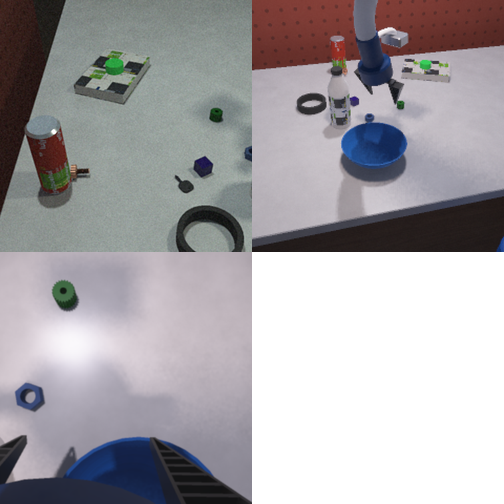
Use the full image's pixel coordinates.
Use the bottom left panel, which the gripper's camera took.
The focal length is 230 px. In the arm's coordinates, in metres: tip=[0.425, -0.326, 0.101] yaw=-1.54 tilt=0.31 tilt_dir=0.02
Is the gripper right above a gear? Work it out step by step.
Gear: pixel (66, 298)
Going straight down, the gripper lands at: (95, 419)
Offset right in the image ≈ -0.033 m
Offset up in the image ≈ 0.131 m
Image right, in the arm's axes = (cos(yaw), sin(yaw)) = (cos(-1.54), sin(-1.54)) = (0.031, -1.000)
Image up, in the arm's axes = (-sin(yaw), cos(yaw)) = (1.000, 0.031)
Move = offset right * image right + offset up * image up = -0.033 * (0.031, -1.000) + 0.131 * (1.000, 0.031) = (0.130, 0.037) m
Goal = tip + move = (0.425, -0.326) + (0.130, 0.037) = (0.555, -0.289) m
Length of the move = sqrt(0.130^2 + 0.037^2) = 0.135 m
Lined up (within 0.02 m)? 0.135 >= 0.02, so no
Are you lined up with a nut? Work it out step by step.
Nut: pixel (21, 396)
Going straight down, the gripper lands at: (95, 419)
Offset right in the image ≈ -0.080 m
Offset up in the image ≈ 0.024 m
Image right, in the arm's axes = (cos(yaw), sin(yaw)) = (cos(-1.54), sin(-1.54)) = (0.031, -1.000)
Image up, in the arm's axes = (-sin(yaw), cos(yaw)) = (1.000, 0.031)
Move = offset right * image right + offset up * image up = -0.080 * (0.031, -1.000) + 0.024 * (1.000, 0.031) = (0.022, 0.081) m
Goal = tip + move = (0.425, -0.326) + (0.022, 0.081) = (0.447, -0.245) m
Length of the move = sqrt(0.022^2 + 0.081^2) = 0.084 m
Lined up (within 0.02 m)? 0.084 >= 0.02, so no
